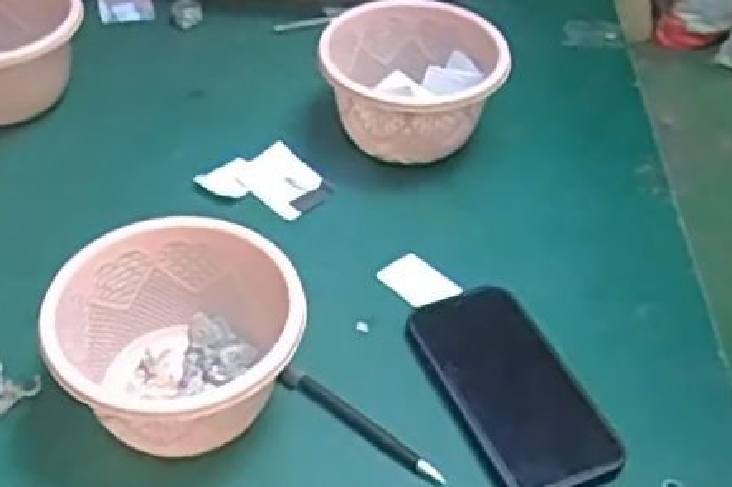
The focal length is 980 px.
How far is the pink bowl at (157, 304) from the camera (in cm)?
59.8
